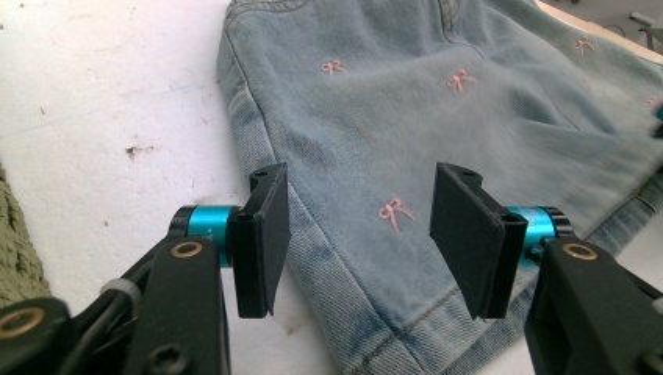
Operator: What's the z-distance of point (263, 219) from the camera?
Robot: 8 centimetres.
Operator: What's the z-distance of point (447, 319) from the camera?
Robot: 12 centimetres.
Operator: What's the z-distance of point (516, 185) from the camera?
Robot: 19 centimetres.
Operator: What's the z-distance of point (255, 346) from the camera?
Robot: 12 centimetres.
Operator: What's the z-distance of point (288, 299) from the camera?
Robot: 13 centimetres.
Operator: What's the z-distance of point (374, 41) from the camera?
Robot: 24 centimetres.
